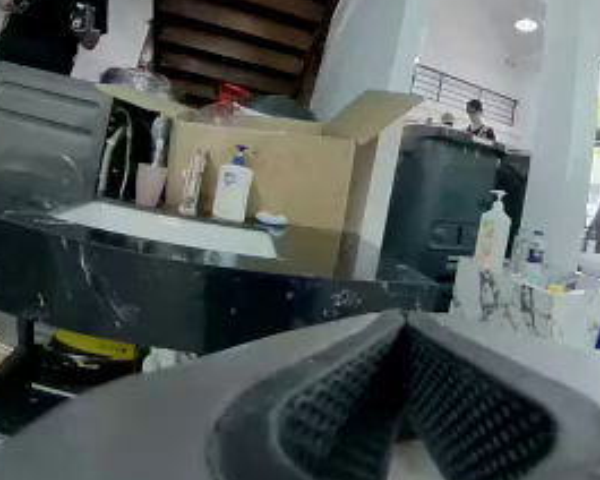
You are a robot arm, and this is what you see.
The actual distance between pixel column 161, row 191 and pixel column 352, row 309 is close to 64.2 cm.
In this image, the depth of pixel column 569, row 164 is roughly 120.4 cm.
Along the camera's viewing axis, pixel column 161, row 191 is 96.8 cm out.
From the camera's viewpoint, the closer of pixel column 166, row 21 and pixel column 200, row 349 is pixel column 200, row 349.
